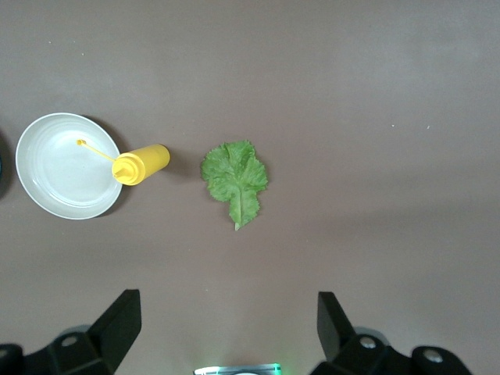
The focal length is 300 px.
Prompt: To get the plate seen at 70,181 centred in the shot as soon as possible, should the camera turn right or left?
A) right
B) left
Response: B

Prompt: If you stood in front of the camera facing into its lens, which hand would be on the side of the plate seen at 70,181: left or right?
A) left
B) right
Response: B

